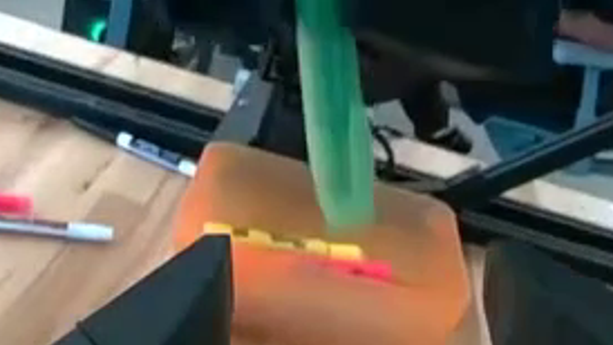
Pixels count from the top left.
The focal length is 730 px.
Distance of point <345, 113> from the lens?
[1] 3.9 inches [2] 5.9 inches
2
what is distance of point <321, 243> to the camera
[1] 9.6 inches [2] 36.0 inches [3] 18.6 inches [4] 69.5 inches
3
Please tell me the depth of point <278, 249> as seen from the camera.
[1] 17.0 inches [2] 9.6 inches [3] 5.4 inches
1
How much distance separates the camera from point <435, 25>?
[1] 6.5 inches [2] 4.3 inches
1
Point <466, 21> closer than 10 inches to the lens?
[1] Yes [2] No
1
